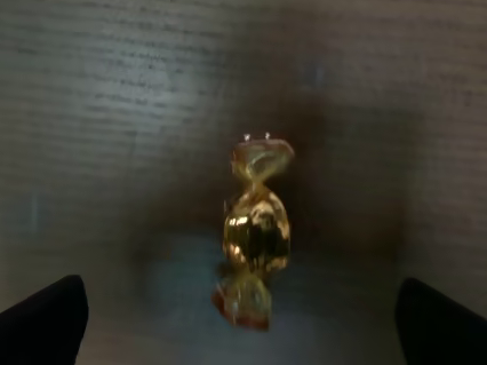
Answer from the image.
Input: What depth does the camera see the gold-wrapped candy seen at (257, 225) at?
Output: Its depth is about 10.5 cm.
Input: how much do we shift the wrist sideways to center the fingers on the gold-wrapped candy seen at (257, 225)
Output: Roughly 0.3 cm to the right.
